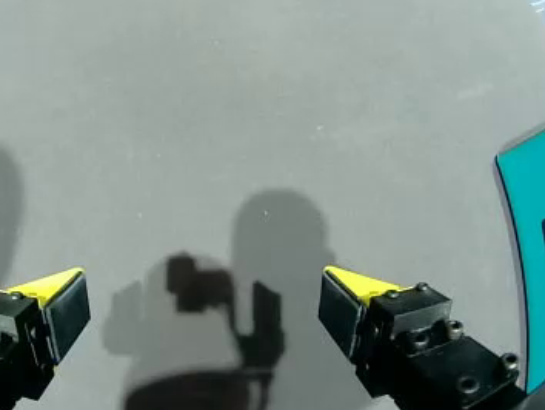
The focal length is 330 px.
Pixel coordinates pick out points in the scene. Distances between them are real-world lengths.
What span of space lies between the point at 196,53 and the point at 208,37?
0.072 ft

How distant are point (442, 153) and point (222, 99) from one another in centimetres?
21.9

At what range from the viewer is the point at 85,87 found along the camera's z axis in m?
0.25

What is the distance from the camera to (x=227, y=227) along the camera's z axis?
251 mm

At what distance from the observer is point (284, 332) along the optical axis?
24.3cm

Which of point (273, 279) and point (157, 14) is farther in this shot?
point (157, 14)

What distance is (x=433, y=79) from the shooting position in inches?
12.06

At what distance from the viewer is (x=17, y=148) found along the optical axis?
0.766 ft

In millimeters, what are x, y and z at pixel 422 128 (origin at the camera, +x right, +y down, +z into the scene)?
(150, -68, 292)

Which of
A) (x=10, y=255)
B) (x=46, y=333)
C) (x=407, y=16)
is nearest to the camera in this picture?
(x=46, y=333)

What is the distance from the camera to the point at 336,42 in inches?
11.67

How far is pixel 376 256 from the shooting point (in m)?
0.26

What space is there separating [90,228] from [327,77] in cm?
24.9

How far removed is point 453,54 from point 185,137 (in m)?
0.32

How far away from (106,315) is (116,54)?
23.9cm

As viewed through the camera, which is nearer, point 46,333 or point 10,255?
point 46,333

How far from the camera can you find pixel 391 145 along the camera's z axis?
0.930 ft

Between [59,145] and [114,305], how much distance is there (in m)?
0.15

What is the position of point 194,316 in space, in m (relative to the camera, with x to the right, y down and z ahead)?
(-0.056, 0.087, 0.236)

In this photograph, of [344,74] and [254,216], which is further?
[344,74]

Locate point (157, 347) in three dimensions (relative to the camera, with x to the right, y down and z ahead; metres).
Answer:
(-0.083, 0.114, 0.227)

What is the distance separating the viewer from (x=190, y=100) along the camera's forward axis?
26.5 centimetres

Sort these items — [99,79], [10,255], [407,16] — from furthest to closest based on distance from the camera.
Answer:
[407,16], [99,79], [10,255]
